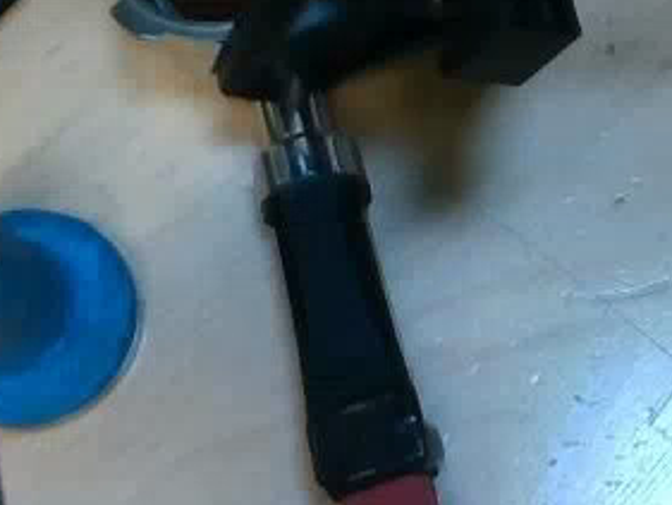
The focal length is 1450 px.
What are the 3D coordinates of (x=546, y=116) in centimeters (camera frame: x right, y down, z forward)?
(5.2, -3.4, 35.7)

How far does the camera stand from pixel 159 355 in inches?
13.80

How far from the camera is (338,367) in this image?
0.318 metres

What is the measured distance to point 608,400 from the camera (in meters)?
0.337

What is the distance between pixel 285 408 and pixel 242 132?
70 mm

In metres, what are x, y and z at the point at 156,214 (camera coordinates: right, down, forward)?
(-0.043, -0.009, 0.360)

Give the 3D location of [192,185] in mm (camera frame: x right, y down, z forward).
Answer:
(-35, -17, 361)

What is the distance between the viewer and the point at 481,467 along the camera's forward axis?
1.104 ft

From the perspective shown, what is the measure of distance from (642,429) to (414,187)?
8.0cm

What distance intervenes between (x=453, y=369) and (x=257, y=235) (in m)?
0.058

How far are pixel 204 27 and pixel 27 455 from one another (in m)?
0.107

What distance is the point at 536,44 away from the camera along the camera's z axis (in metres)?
0.260

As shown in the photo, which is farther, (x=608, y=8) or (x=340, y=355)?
(x=608, y=8)

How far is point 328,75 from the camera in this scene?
1.053ft

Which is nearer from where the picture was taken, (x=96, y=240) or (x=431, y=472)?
(x=431, y=472)

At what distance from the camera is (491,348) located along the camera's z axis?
34.3 cm

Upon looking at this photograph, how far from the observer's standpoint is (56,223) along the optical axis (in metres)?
0.345

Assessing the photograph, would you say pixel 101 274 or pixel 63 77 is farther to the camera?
pixel 63 77

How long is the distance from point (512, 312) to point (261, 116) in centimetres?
7.6

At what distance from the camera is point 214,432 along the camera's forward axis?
345 mm

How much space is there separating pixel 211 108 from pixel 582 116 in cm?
9.3
